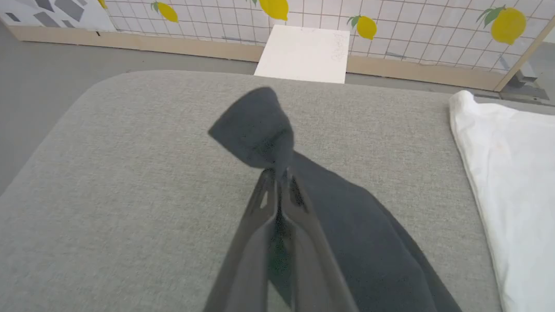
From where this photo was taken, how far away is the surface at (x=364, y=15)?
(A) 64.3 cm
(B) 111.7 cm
(A)
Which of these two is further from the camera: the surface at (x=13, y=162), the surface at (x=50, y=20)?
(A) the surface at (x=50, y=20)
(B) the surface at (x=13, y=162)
(A)
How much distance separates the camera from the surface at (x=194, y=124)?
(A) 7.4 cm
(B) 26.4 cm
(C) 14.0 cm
(B)
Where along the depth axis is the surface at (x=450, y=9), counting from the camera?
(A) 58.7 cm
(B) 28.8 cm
(A)
